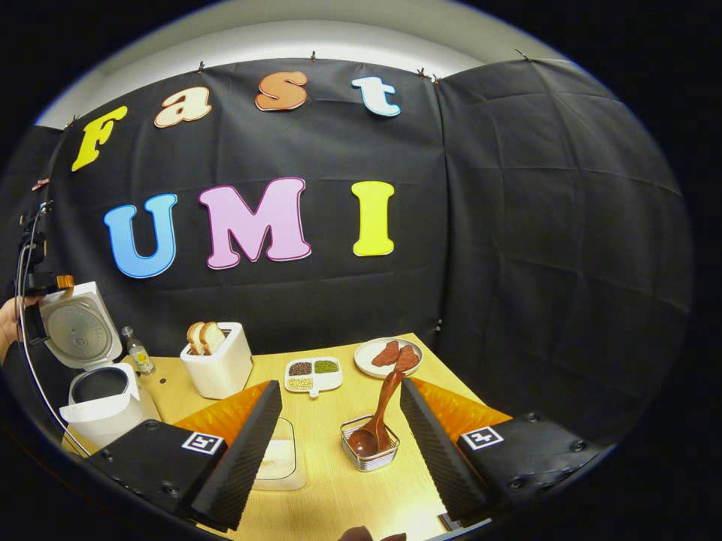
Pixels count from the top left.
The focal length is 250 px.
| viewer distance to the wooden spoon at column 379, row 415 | 32 centimetres |
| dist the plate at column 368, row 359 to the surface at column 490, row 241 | 65 centimetres |
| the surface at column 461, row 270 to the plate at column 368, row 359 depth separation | 29 centimetres |
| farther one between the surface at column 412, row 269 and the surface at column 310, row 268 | The surface at column 412, row 269 |
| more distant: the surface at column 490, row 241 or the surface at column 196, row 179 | The surface at column 490, row 241 |
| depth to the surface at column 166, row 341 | 67 centimetres |
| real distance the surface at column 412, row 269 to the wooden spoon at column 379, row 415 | 71 centimetres |
